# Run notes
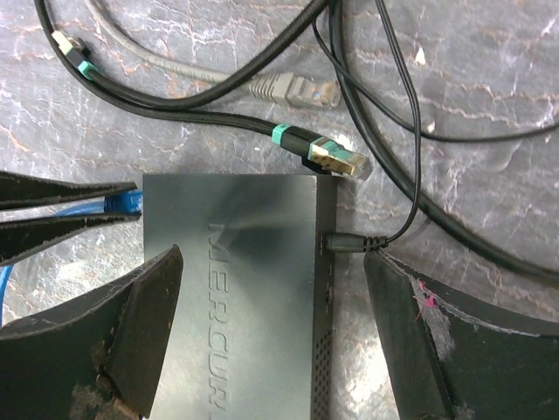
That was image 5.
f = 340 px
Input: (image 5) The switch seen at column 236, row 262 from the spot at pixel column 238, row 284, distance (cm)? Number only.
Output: 1.0
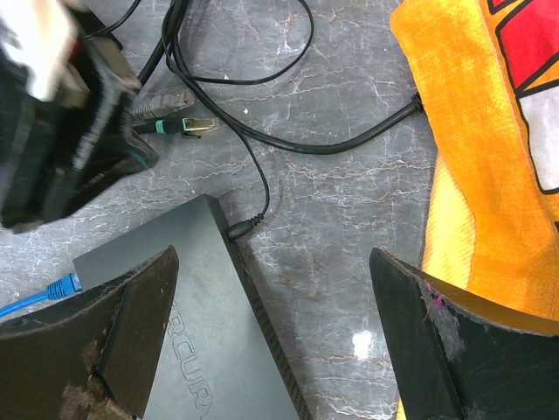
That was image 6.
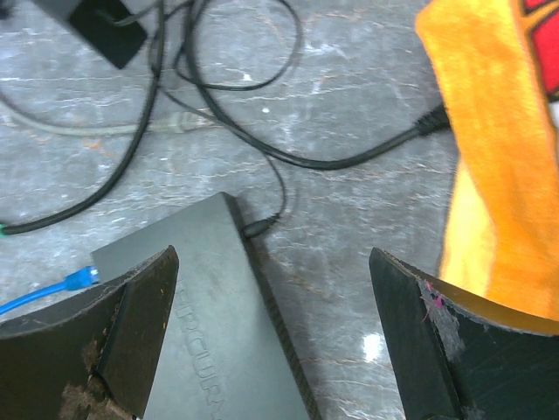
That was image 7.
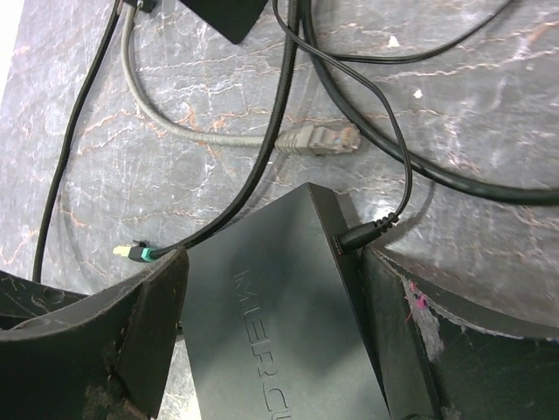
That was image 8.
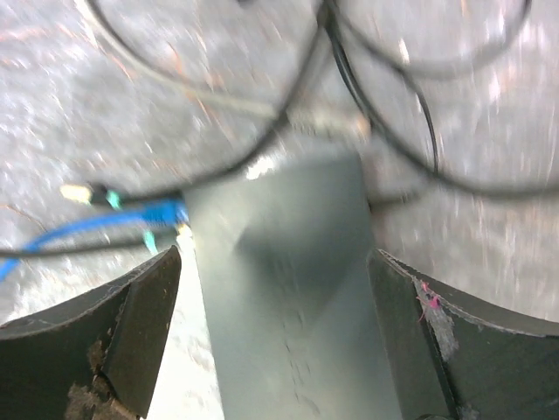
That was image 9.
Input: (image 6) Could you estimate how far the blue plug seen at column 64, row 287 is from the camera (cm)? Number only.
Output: 22.8
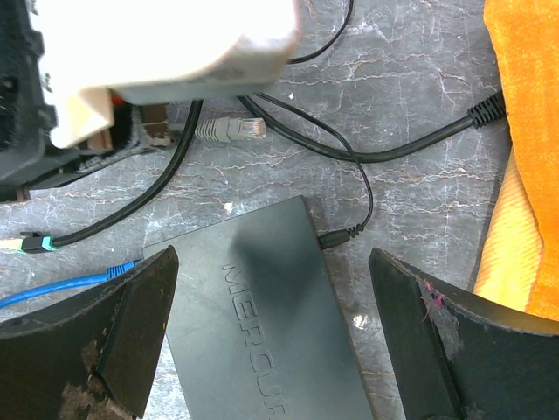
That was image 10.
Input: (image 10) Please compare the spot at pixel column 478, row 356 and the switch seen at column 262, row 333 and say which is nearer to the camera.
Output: spot at pixel column 478, row 356
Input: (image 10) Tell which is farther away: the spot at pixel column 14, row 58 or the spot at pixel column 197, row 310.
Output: spot at pixel column 197, row 310
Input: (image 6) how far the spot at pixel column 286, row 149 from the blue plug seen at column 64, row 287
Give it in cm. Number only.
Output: 17.6
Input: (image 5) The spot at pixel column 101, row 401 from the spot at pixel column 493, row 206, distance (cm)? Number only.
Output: 14.3
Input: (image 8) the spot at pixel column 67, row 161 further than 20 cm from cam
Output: Yes.
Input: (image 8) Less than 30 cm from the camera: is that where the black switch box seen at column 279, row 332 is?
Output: Yes.
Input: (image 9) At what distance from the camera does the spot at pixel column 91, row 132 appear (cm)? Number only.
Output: 23.7
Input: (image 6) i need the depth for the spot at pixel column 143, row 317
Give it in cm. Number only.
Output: 11.2
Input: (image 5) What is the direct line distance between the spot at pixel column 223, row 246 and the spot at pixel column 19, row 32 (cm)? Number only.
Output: 26.6
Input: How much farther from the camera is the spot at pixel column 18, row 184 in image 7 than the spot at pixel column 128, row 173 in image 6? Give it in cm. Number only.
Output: 6.1
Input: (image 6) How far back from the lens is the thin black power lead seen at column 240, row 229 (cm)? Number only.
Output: 21.2
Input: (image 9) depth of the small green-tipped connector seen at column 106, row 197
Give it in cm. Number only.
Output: 22.7
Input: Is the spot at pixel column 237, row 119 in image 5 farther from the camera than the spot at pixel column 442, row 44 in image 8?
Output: Yes.
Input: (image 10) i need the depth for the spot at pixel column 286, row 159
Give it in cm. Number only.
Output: 21.2
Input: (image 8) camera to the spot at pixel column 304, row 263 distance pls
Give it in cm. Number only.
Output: 14.0
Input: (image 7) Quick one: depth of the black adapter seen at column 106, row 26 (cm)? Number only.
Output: 23.0
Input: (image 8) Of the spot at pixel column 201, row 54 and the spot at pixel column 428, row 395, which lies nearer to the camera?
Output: spot at pixel column 428, row 395
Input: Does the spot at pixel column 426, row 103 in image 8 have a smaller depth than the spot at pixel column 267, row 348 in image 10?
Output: Yes.
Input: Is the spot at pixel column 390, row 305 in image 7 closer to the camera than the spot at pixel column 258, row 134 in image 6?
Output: Yes.
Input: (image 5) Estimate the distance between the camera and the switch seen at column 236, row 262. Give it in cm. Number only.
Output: 15.6
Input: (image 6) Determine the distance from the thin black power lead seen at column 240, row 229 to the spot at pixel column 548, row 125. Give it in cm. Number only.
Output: 15.7
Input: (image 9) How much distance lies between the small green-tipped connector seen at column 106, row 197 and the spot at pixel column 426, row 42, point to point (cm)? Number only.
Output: 21.7
